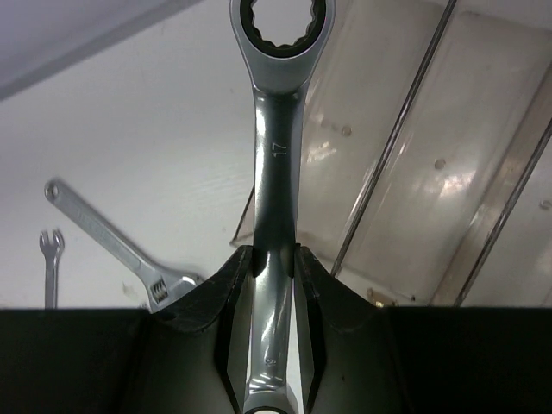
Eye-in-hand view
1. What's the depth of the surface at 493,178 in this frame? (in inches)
10 inches.
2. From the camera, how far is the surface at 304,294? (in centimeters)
9 centimeters.
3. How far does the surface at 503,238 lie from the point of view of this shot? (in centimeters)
25 centimeters.
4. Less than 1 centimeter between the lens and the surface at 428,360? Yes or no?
No.
